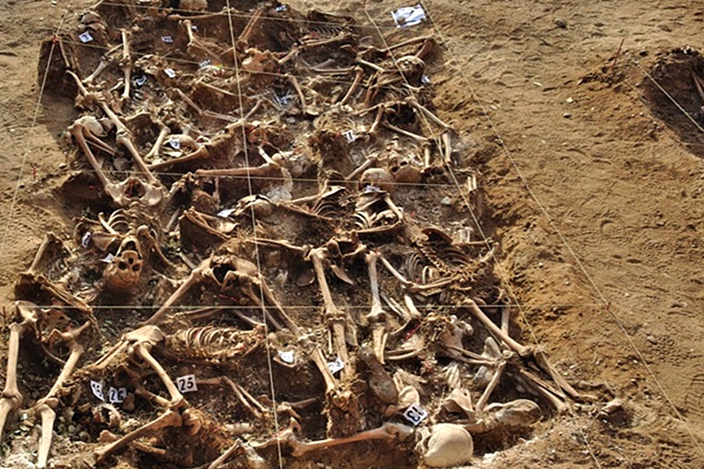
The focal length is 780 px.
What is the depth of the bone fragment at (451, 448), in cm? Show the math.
Edges: (422, 455), (472, 454)
Physical size ≈ 33.5 cm
Size in the image = √((472 − 422)² + (455 − 454)²) = 50 px
Depth = focal length × physical size / size in the image = 780 × 33.5 / 50 = 522.6 cm
